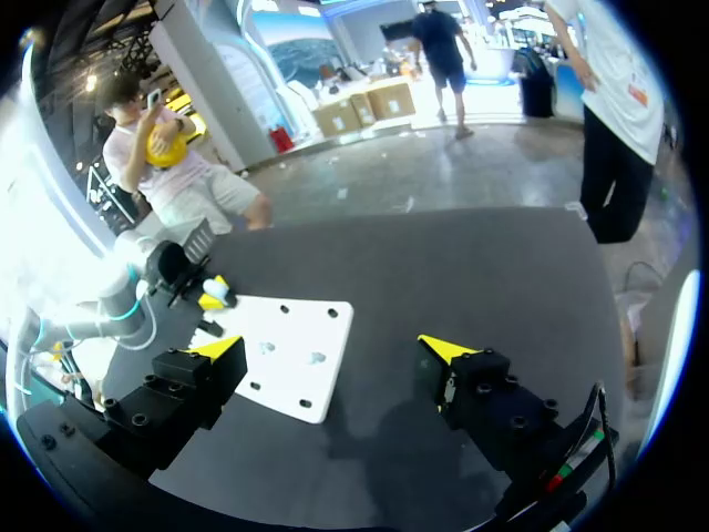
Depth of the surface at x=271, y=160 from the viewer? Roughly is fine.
About 317 cm.
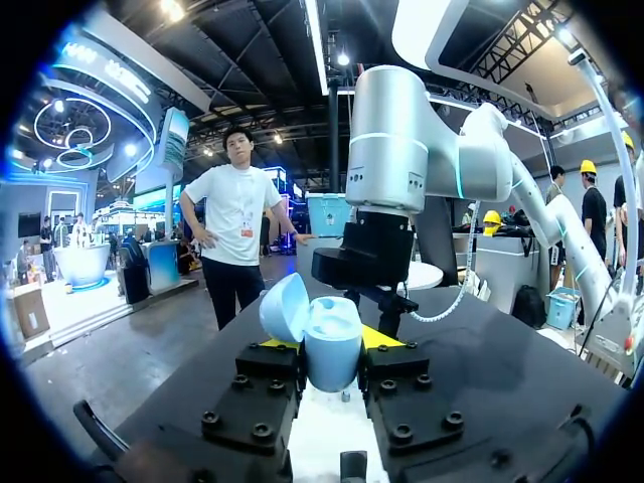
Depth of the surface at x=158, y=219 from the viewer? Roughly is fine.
About 415 cm.
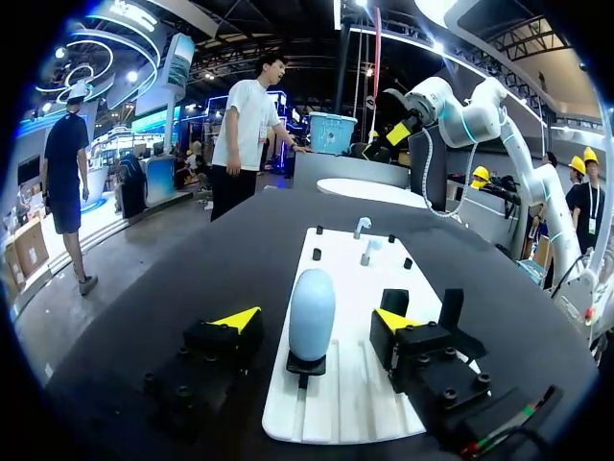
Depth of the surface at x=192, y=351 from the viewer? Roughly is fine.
About 6 cm.
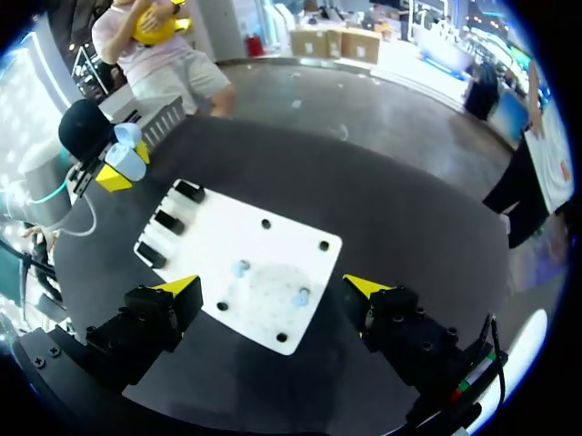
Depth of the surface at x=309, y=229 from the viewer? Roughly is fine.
About 24 cm.
